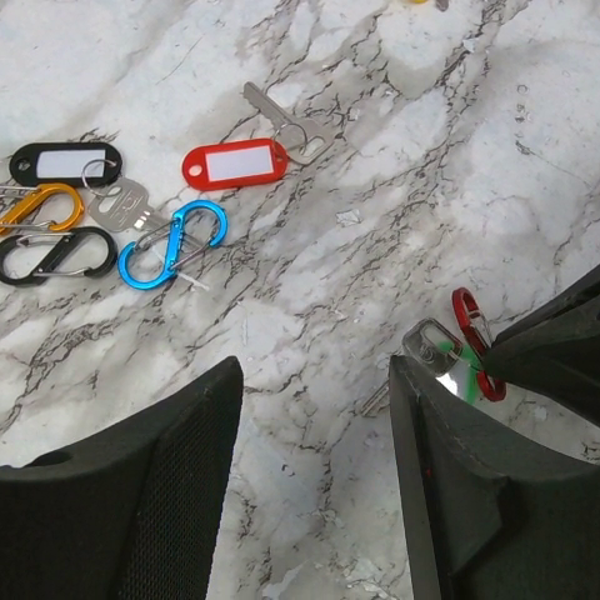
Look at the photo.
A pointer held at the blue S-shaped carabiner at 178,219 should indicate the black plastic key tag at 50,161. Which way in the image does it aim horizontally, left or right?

left

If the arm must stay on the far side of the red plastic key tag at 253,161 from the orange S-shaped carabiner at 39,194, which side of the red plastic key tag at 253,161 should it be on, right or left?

right

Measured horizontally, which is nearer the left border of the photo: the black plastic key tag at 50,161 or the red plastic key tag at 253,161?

the black plastic key tag

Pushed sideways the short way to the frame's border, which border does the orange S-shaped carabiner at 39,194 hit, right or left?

left

